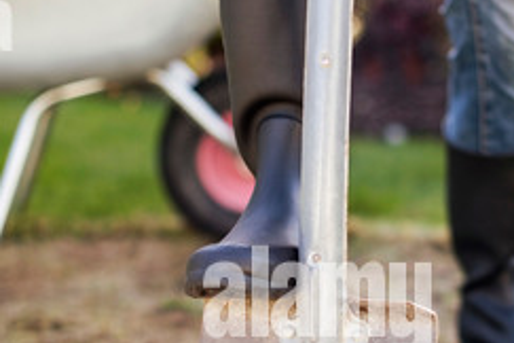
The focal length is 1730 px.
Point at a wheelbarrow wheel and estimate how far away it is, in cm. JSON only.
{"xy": [204, 166], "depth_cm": 291.9}
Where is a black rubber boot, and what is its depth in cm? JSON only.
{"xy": [263, 85], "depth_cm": 157.1}
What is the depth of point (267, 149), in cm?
158.0
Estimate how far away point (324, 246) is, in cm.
148.8
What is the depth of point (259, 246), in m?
1.521
